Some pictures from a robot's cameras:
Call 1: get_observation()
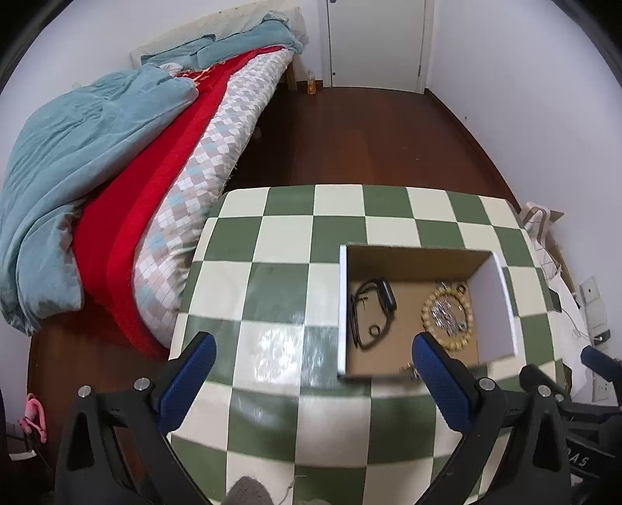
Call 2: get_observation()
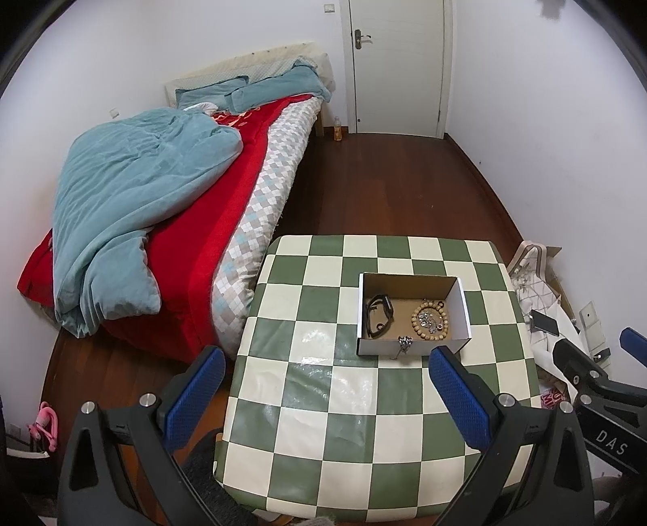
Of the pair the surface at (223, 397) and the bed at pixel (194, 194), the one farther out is the surface at (223, 397).
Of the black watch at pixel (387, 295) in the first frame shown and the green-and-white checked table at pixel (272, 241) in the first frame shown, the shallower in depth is the black watch.
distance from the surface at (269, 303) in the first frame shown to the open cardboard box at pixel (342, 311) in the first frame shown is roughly 114 mm
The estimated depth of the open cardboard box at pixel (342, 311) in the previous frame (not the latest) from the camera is 196 mm.
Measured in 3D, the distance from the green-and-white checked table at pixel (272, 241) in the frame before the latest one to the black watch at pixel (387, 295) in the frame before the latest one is 172 mm.
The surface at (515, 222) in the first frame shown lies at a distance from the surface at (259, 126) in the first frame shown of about 1510 mm.
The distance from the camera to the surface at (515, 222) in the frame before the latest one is 321 mm.
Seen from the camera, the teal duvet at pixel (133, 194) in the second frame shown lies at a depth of 504 mm.
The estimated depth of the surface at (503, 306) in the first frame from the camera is 188 mm.
